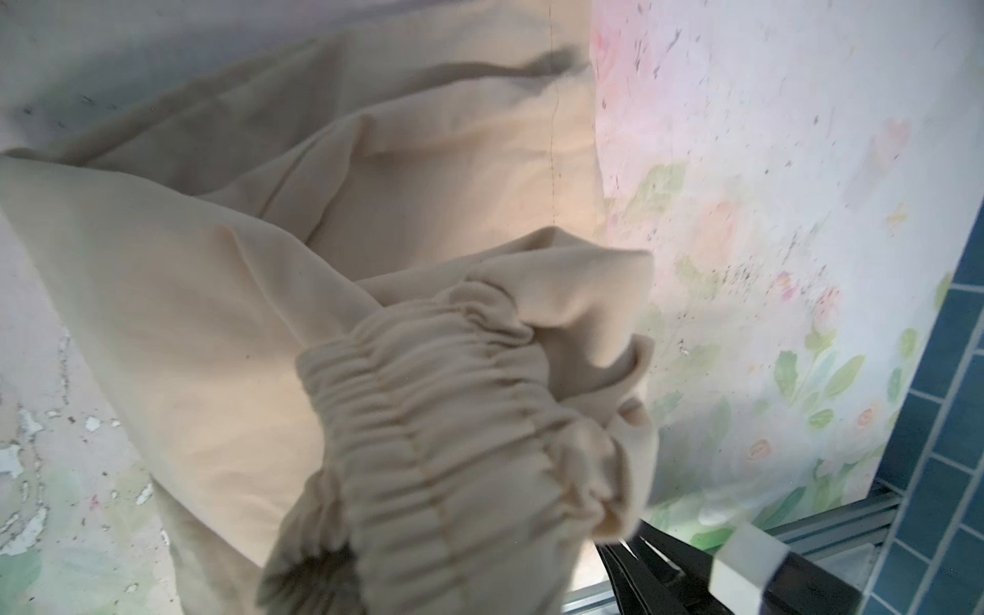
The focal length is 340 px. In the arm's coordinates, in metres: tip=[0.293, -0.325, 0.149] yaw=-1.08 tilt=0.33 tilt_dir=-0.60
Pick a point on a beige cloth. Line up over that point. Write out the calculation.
Beige cloth: pixel (438, 118)
Where the gripper would land: (412, 352)
Error right in the image ≈ 0.018 m
Error up in the image ≈ 0.120 m
Image right, in the arm's axes = (cos(yaw), sin(yaw)) = (cos(-1.08), sin(-1.08)) = (0.471, -0.882)
Image up, in the arm's axes = (-sin(yaw), cos(yaw)) = (0.882, 0.471)
Move = error right * image right + error up * image up = 0.018 * (0.471, -0.882) + 0.120 * (0.882, 0.471) = (0.114, 0.041) m
Goal = tip + move = (0.293, -0.325) + (0.114, 0.041) = (0.407, -0.284) m
Length of the move = sqrt(0.114^2 + 0.041^2) = 0.121 m
Lined up already (within 0.02 m)? 0.121 >= 0.02, so no
